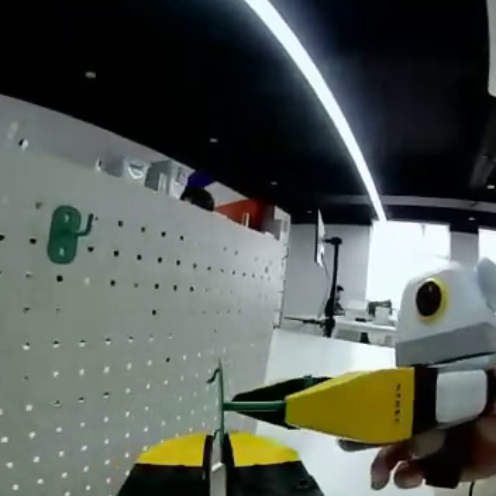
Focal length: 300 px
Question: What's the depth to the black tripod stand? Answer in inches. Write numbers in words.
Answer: Eighty-seven inches

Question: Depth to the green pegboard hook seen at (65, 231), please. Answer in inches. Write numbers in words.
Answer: Eight inches

